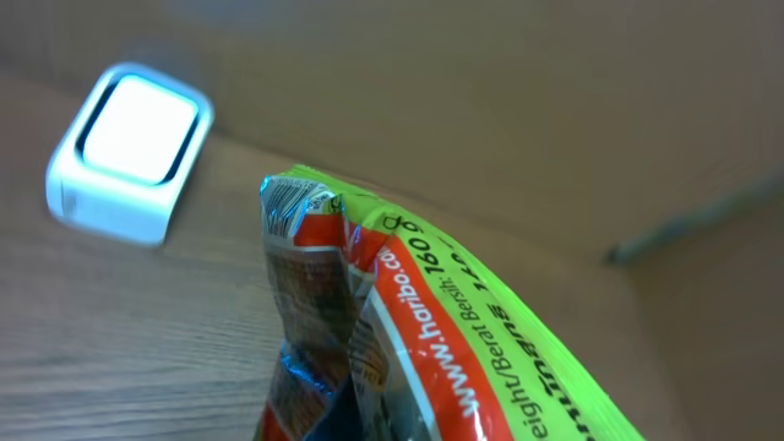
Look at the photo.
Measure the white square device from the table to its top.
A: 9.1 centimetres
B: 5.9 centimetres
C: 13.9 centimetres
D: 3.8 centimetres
A

